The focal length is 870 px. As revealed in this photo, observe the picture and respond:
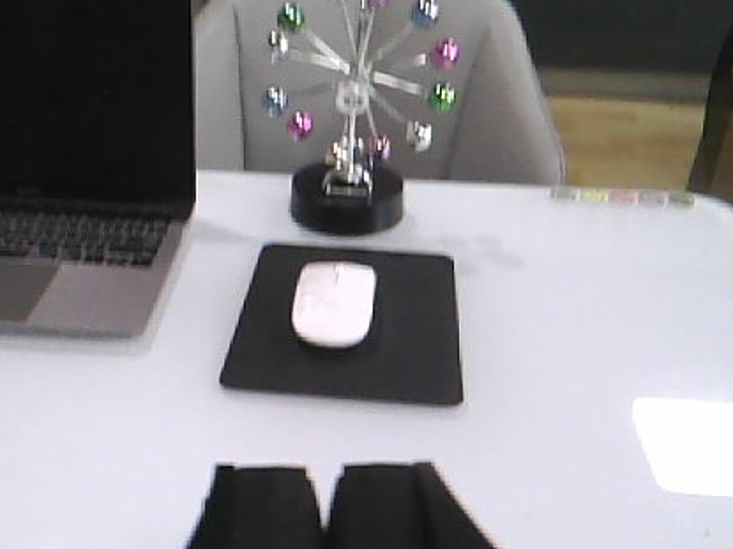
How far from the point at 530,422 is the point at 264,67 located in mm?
590

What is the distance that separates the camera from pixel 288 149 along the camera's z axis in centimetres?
103.2

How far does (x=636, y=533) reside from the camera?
1.637 ft

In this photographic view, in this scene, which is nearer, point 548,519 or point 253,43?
point 548,519

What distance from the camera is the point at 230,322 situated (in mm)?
647

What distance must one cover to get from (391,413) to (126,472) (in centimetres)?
17.3

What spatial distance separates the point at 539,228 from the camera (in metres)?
0.810

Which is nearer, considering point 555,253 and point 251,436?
point 251,436

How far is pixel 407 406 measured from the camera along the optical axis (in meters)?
0.577

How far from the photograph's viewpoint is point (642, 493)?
52.7 cm

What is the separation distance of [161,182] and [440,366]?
325mm

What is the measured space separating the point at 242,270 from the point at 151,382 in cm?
15.8

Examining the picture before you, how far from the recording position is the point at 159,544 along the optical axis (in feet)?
1.526

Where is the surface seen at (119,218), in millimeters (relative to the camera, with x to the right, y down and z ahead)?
(-219, -50, 759)

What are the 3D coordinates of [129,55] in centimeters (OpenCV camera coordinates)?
(-20.2, -18.7, 73.8)

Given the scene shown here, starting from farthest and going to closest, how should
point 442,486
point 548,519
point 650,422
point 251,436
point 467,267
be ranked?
point 467,267, point 650,422, point 251,436, point 548,519, point 442,486

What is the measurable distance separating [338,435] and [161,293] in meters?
0.208

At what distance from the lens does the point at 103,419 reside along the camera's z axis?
54.6 cm

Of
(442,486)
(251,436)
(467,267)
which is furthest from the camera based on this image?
(467,267)

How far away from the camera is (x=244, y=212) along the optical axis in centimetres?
80.5

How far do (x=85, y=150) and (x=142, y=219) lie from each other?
83 millimetres

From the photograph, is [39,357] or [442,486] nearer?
[442,486]

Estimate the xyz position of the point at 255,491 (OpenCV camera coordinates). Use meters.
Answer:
(-0.014, 0.027, 0.106)
